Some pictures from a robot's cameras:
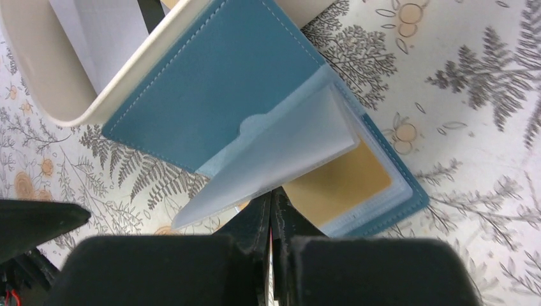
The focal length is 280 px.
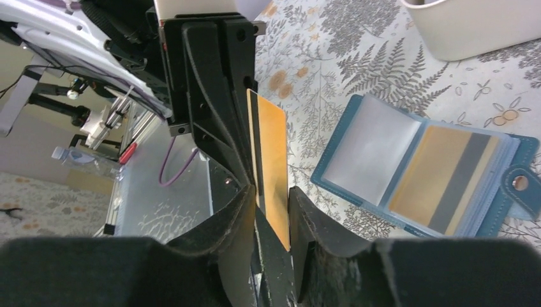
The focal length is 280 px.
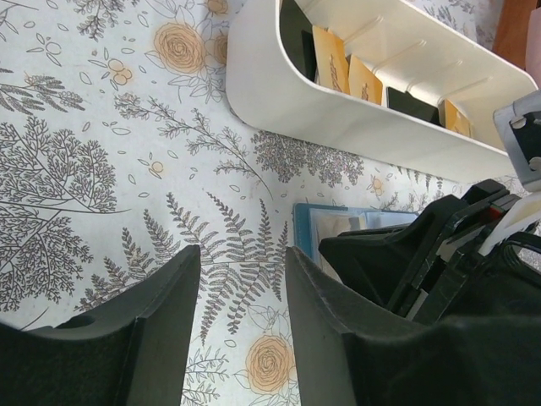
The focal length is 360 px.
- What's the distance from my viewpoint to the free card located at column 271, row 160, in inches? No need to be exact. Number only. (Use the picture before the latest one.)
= 6
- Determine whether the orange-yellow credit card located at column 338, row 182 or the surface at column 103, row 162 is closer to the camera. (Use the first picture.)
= orange-yellow credit card located at column 338, row 182
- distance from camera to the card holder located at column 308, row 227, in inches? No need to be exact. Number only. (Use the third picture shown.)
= 12
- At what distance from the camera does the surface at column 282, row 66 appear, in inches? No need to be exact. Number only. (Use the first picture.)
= 5
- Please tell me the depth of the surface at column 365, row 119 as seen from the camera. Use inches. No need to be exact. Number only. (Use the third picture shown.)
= 10
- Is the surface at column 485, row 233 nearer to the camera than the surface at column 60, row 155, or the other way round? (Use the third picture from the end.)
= surface at column 485, row 233
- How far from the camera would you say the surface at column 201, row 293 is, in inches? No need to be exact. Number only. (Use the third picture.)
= 9
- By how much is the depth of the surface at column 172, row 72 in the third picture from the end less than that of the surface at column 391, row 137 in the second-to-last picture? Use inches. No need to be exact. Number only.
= 6
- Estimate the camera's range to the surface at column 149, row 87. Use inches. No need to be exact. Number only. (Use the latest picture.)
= 10
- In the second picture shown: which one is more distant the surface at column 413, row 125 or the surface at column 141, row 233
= surface at column 141, row 233
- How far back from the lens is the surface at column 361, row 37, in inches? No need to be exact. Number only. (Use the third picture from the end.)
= 6
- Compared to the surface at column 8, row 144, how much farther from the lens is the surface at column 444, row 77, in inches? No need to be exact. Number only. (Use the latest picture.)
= 8
